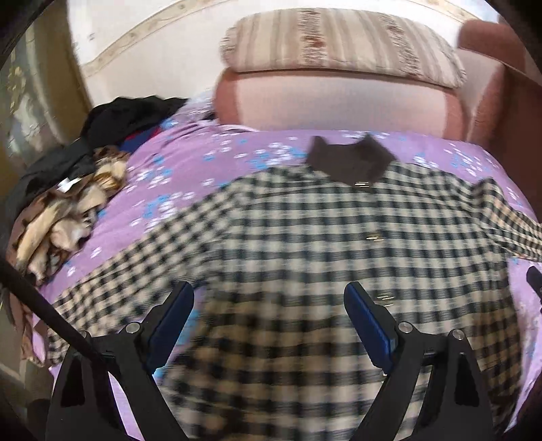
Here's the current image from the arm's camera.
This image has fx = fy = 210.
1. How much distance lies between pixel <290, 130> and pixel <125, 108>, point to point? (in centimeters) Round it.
64
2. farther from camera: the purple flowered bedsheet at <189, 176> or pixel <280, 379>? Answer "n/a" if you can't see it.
purple flowered bedsheet at <189, 176>
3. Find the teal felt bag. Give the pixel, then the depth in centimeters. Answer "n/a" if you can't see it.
n/a
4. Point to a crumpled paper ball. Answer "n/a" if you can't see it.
n/a
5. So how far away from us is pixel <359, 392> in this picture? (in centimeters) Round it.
12
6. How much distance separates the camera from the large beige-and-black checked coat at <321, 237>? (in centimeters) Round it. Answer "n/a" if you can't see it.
26
